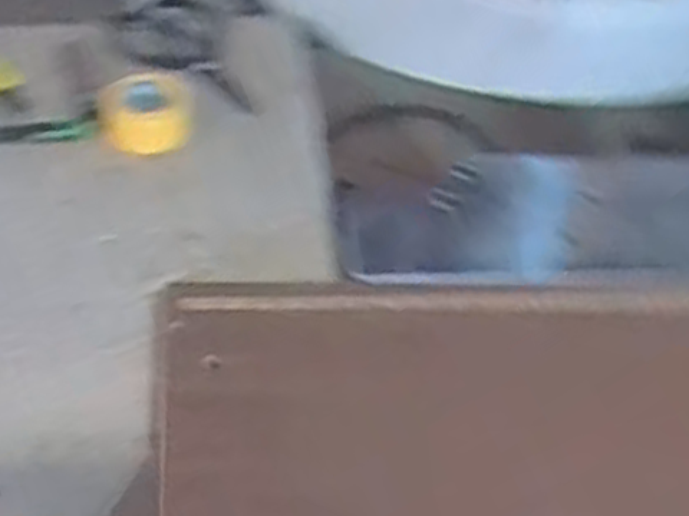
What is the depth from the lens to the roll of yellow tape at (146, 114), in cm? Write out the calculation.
Edge pixels: (98, 113), (193, 113)
Physical span parallel to the image plane ≈ 8.2 cm
Apparent span = 193 − 98 = 95 px
Focal length ≈ 1070 px
Depth = focal length × physical span / apparent span = 1070 × 8.2 / 95 = 92.4 cm
